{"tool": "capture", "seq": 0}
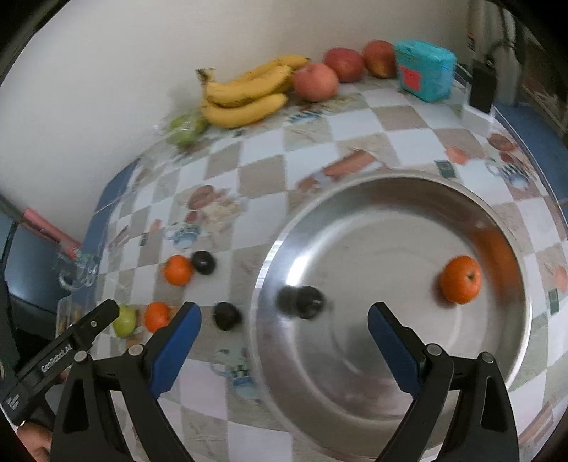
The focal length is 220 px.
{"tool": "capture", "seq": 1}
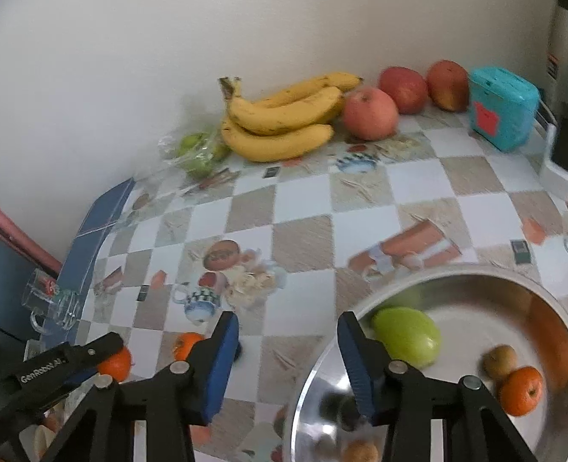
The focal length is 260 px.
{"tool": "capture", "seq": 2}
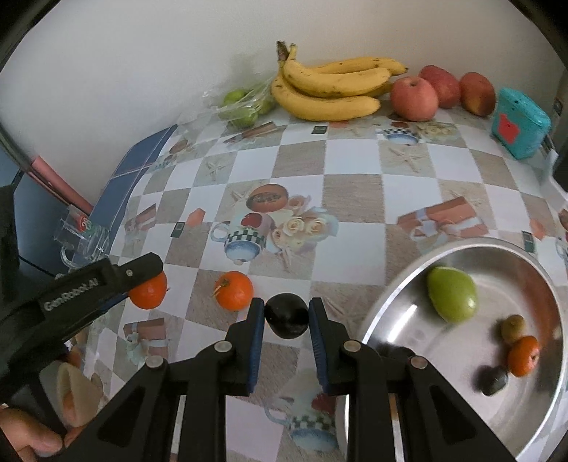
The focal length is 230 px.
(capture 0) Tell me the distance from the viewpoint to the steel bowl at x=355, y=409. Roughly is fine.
5 in
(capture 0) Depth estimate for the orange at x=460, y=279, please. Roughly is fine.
5 in
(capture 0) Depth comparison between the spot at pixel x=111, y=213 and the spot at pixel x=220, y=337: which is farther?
The spot at pixel x=111, y=213
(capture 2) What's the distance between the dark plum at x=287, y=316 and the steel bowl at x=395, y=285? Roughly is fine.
3 in
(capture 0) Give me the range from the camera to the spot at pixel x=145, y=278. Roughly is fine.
11 in
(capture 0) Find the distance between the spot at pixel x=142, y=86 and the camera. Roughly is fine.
14 in
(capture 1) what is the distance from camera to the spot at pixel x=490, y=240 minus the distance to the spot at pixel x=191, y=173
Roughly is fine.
-9 in
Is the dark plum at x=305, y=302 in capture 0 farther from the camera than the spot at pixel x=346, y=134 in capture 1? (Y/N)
N
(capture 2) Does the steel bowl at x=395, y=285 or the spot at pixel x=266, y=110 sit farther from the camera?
The spot at pixel x=266, y=110
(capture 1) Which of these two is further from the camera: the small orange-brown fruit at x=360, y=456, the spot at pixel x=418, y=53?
The spot at pixel x=418, y=53
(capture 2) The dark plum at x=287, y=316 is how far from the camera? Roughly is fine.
5 in
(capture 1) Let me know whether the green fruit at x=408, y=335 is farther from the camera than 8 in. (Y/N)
N
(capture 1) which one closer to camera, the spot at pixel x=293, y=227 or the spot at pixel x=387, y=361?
The spot at pixel x=387, y=361
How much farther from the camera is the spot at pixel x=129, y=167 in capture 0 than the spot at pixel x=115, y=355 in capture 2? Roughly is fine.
12 in
